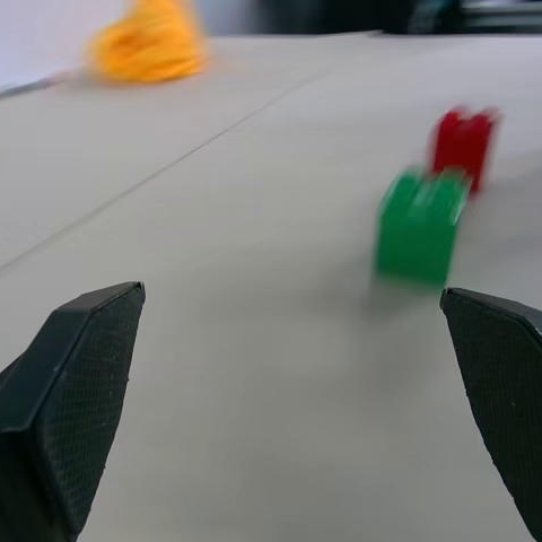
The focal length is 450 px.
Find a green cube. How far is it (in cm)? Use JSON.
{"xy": [422, 208], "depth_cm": 19.7}
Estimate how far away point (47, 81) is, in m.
0.698
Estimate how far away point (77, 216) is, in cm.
30.3
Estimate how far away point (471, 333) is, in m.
0.090
